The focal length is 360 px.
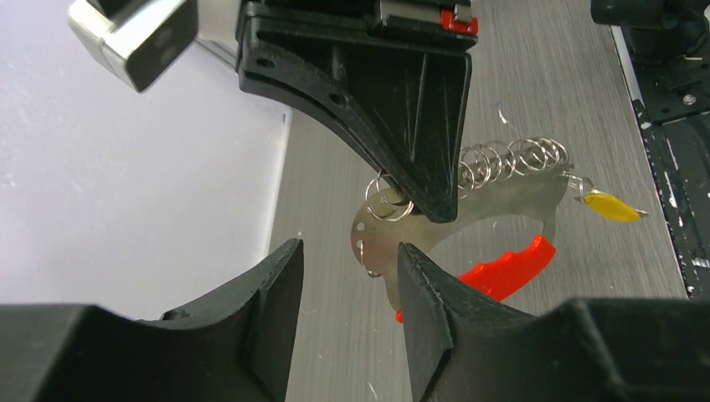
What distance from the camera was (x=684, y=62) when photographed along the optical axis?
0.397 metres

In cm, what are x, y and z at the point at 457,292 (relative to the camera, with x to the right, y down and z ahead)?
(2.6, 2.2, 9.0)

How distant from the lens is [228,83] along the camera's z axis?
887 millimetres

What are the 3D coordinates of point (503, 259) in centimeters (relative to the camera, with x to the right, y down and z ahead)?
(8.8, 3.3, 21.5)

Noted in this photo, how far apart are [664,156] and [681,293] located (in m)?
0.147

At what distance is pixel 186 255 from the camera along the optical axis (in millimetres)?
725

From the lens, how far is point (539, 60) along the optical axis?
1.749ft

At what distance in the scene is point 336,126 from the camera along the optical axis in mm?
176

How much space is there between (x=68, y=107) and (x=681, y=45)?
888 mm

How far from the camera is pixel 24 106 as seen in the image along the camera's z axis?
1.919ft

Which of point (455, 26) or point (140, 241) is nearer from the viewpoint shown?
point (455, 26)

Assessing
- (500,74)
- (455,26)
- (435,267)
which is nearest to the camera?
(435,267)

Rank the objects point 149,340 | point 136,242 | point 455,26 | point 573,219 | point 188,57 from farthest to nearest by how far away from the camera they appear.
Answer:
1. point 188,57
2. point 136,242
3. point 573,219
4. point 455,26
5. point 149,340

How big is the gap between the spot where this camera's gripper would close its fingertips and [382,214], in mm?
33

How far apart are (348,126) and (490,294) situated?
5.05 inches

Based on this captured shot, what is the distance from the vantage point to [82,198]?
61.7 cm

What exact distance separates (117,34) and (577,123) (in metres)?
0.502

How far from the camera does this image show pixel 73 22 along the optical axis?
126 mm

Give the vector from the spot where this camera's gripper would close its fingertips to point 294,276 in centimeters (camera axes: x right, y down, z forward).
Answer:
(-1.8, 0.7, -2.7)

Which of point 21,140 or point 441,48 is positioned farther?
point 21,140

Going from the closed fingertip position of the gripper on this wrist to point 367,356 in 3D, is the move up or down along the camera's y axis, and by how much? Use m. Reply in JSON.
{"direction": "down", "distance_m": 0.217}

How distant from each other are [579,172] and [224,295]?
47.0cm

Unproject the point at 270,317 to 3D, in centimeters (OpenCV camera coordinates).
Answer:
(-2.1, 2.8, 9.0)

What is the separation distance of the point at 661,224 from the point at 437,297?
409 mm

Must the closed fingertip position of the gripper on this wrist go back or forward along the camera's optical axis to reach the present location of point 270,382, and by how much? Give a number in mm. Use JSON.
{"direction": "back", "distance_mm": 59}

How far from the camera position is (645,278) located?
1.187 feet

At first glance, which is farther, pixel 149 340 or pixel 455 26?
pixel 455 26
